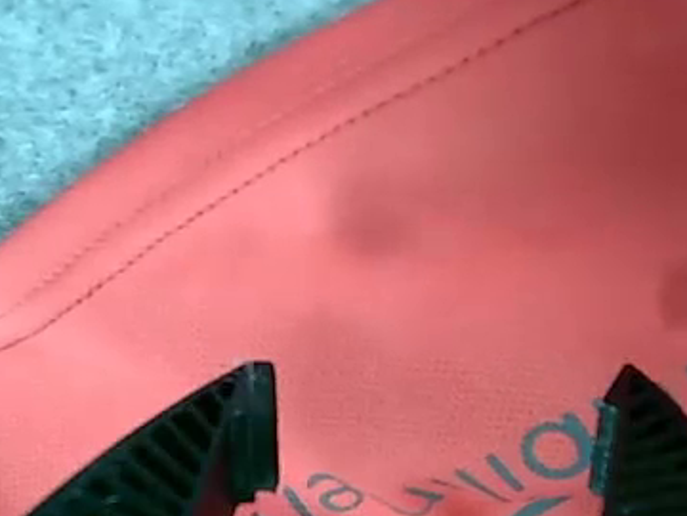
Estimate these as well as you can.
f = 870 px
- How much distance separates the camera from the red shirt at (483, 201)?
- 5.6 in
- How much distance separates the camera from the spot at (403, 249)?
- 5.9 in
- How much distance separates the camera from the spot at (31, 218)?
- 6.1 in
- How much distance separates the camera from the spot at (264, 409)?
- 4.8 in
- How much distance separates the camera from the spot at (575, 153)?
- 5.3 in
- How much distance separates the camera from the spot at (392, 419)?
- 6.6 in
